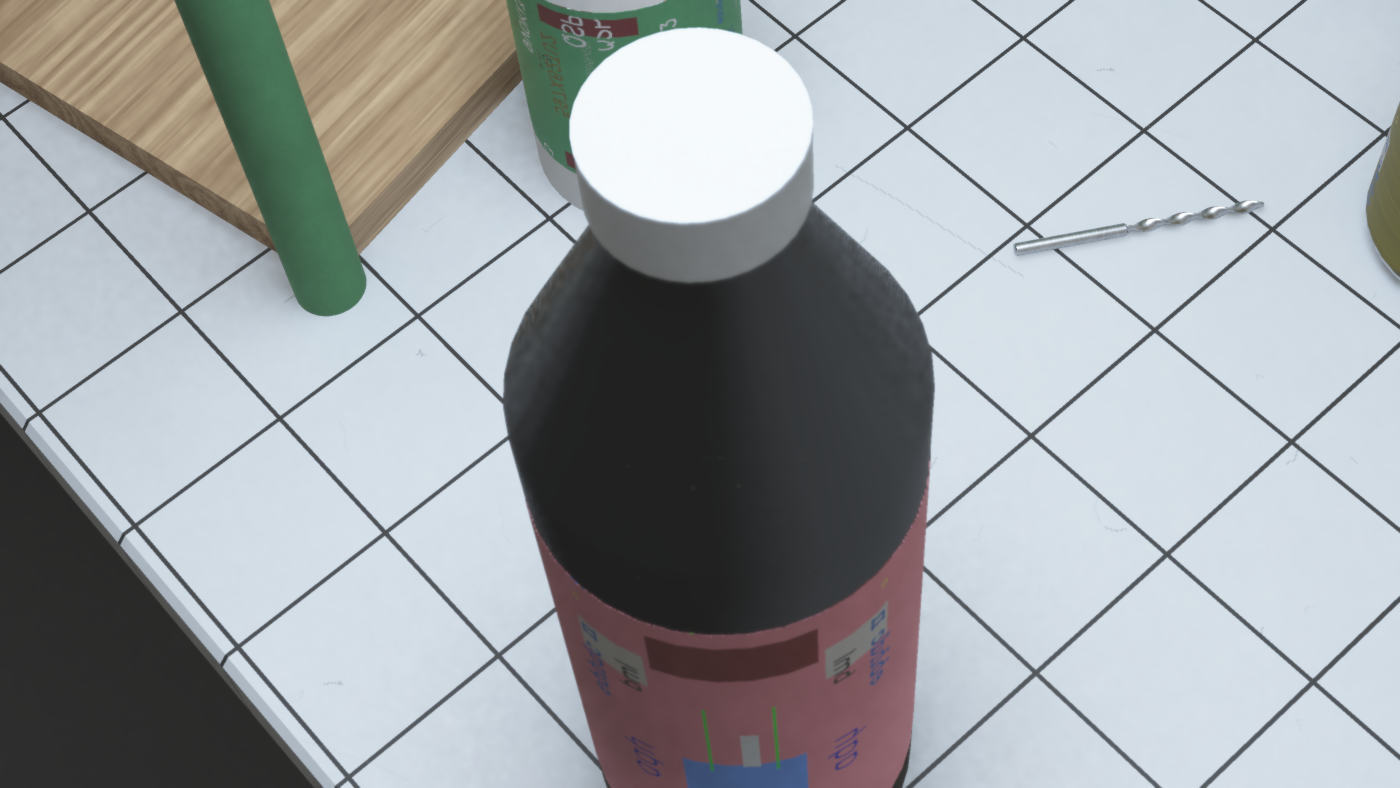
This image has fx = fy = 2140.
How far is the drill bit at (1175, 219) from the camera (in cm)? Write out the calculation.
Actual size ≈ 5.9 cm
Edge pixels: (1014, 249), (1263, 203)
Apparent size = √((1263 − 1014)² + (249 − 203)²) = 253 px
Depth = focal length × actual size / apparent size = 2140 × 5.9 / 253 = 49.9 cm
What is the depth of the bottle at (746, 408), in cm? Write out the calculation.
Actual size ≈ 6.3 cm
Edge pixels: (503, 408), (933, 408)
Apparent size = 933 − 503 = 430 px
Depth = focal length × actual size / apparent size = 2140 × 6.3 / 430 = 31.4 cm
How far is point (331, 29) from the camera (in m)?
0.53
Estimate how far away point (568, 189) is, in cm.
50.6
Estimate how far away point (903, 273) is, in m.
0.50
